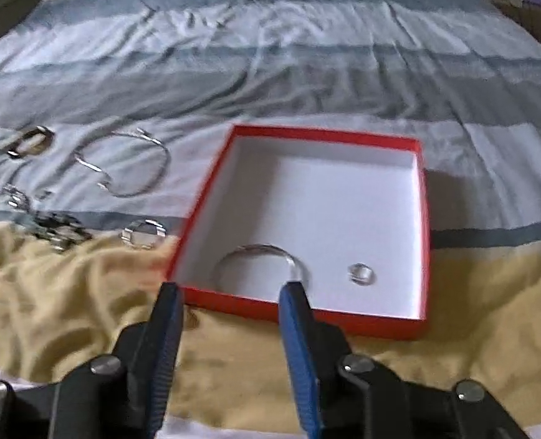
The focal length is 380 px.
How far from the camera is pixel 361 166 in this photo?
1.332ft

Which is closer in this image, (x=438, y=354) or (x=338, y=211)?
(x=438, y=354)

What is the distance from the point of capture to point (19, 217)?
0.386 meters

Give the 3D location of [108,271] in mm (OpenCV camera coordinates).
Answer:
(-143, 49, 319)

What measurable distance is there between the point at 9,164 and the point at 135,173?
21.9 centimetres

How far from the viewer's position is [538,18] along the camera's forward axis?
1.235m

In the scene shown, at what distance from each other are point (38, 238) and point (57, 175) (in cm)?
10.3

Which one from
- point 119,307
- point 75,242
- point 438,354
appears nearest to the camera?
point 438,354

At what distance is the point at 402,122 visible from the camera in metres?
0.456

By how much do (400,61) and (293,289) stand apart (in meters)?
0.593

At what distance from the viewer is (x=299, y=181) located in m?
0.400

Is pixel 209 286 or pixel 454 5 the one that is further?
pixel 454 5

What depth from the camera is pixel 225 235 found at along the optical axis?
0.359 meters

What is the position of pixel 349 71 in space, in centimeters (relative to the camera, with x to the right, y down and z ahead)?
(12.9, -23.1, 56.3)

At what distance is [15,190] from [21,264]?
141 millimetres

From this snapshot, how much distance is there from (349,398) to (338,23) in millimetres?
817

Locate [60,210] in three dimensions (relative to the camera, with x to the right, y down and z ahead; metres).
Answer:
(-0.235, -0.007, 0.385)

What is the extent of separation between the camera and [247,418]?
9.42 inches

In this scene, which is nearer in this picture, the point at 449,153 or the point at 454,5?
the point at 449,153

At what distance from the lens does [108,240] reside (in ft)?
1.162

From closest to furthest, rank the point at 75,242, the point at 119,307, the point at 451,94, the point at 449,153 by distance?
the point at 119,307 → the point at 75,242 → the point at 449,153 → the point at 451,94

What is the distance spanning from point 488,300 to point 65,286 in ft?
1.222

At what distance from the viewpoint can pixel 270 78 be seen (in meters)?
0.562
